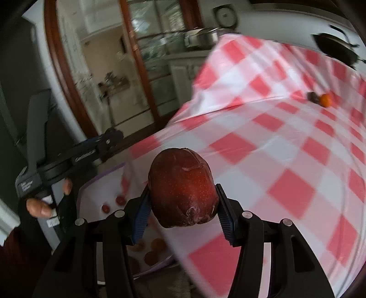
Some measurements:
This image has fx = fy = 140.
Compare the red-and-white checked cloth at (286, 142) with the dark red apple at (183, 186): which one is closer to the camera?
dark red apple
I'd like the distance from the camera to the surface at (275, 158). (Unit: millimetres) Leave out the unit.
175
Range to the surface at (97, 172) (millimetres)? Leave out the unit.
1319
